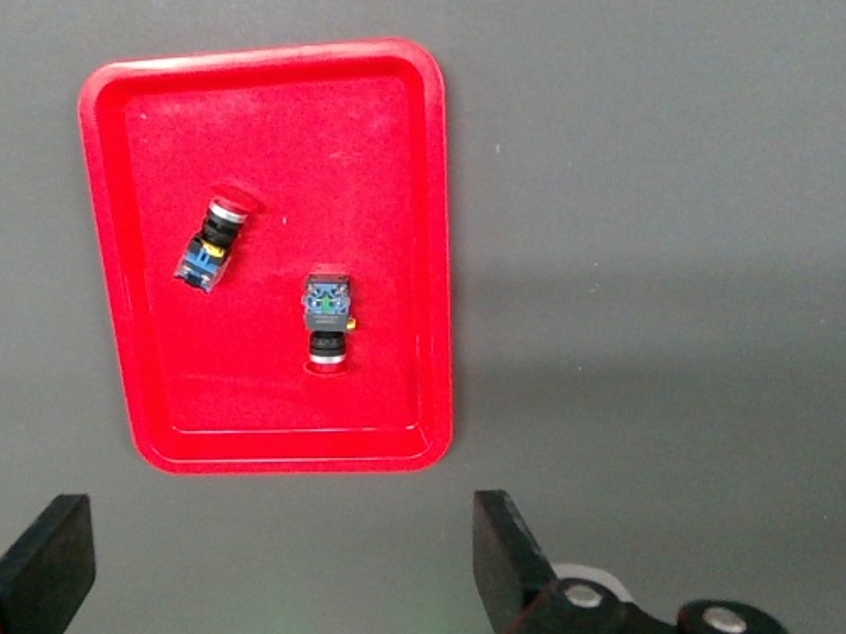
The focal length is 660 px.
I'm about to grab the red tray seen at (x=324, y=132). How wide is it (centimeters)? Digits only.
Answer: 26.6
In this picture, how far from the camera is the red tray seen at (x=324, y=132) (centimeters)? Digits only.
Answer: 49.2
